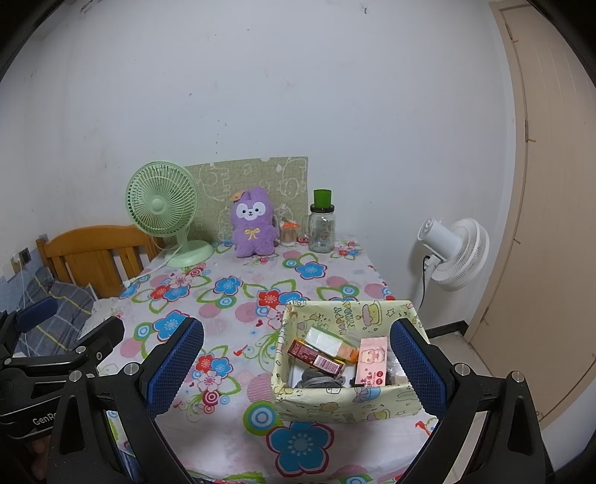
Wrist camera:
Against the purple plush, is the fabric box @ (x=346, y=400) down or up in the picture?
down
Does the purple plush come in narrower than 0.06 meters? Write 1 for yes and 0 for no.
0
In the picture, is the purple plush further left or further right than the fabric box @ (x=346, y=400)?
left
